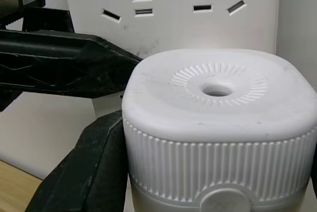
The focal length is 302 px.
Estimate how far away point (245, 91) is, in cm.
8.8
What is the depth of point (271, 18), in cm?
12.2
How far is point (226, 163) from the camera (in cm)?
7.2
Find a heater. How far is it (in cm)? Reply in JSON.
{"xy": [222, 135], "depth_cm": 7.0}
